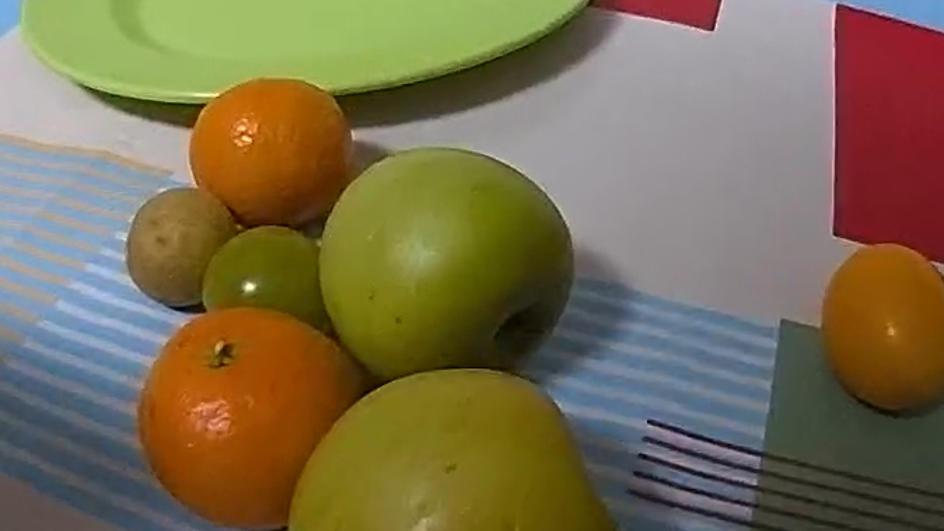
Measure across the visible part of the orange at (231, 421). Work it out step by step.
True span ≈ 3.9 cm
Edges: (182, 505), (292, 317)
Span in the image = sqrt((292 - 182)^2 + (505 - 317)^2) = 218 px
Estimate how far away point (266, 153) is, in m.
0.190
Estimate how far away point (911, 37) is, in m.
0.304
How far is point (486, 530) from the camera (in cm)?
11.1
